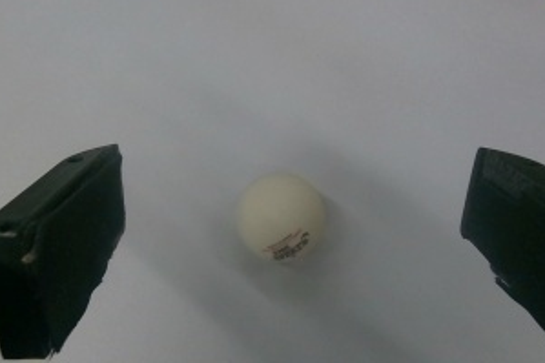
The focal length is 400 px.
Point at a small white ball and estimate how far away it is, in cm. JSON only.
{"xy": [281, 217], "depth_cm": 16.5}
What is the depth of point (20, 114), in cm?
22.9
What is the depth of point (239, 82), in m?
0.241
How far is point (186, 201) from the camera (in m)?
0.205
